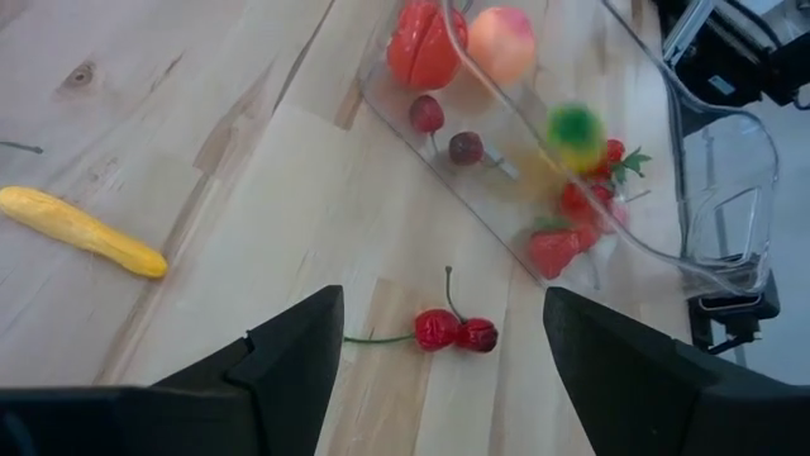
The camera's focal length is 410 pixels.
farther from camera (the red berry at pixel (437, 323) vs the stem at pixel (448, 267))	The stem
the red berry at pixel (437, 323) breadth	0.023m
